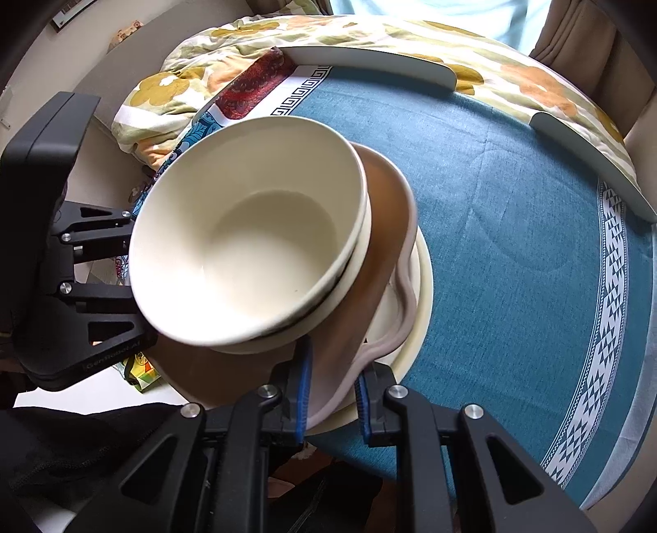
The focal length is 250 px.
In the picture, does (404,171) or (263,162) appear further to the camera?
(404,171)

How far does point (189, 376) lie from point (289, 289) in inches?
2.62

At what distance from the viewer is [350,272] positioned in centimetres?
9.1

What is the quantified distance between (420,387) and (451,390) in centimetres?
2.2

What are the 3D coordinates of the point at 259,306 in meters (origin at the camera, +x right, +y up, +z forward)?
(-0.033, -0.012, 0.115)

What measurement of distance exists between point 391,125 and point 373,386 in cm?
23.1

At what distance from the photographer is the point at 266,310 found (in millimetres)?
113

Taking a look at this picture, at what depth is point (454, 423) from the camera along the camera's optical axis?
0.214ft

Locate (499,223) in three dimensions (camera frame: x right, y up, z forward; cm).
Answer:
(13.6, 4.6, 16.6)

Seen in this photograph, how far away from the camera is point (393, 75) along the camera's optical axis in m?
0.228

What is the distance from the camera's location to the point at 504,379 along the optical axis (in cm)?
13.7

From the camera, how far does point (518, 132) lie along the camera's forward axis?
18.2cm

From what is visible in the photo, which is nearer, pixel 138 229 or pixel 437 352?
pixel 138 229

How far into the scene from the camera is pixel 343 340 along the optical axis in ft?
0.318

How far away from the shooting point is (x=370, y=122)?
21.3cm

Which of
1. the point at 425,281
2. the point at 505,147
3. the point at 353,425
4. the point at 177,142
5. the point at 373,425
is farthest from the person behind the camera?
the point at 177,142

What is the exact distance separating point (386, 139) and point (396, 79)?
0.118 meters

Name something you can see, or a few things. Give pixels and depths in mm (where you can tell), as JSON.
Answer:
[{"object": "cream plate", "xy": [425, 295], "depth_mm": 123}, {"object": "pink wavy-rimmed plate", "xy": [386, 229], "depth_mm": 104}, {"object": "floral quilt", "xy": [471, 53]}, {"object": "blue tablecloth", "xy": [513, 212], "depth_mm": 166}]
